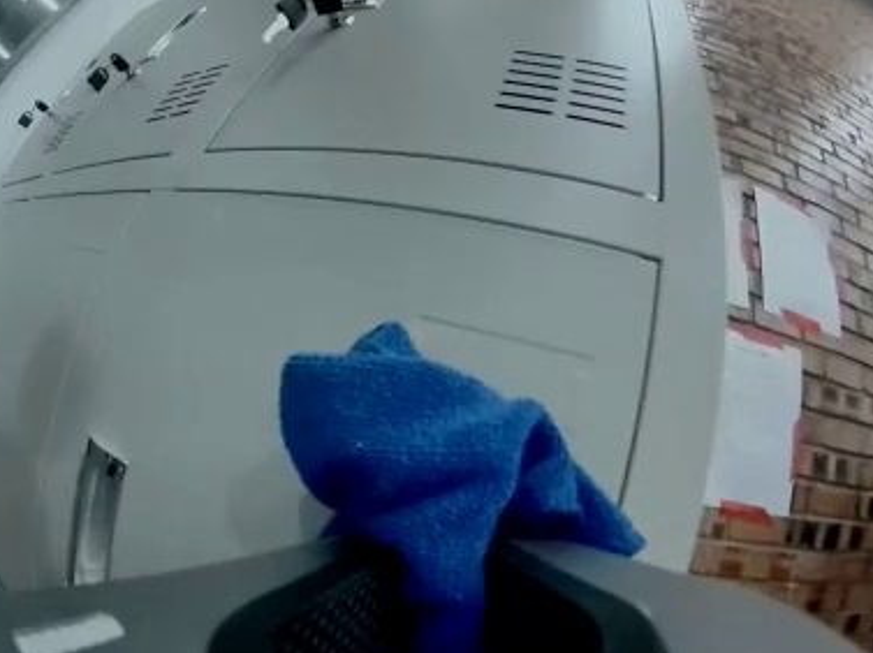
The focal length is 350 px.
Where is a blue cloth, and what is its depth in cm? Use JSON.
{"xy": [424, 461], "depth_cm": 7.6}
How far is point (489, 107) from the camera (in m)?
0.155
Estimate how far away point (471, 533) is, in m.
0.074
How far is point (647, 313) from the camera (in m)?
0.117
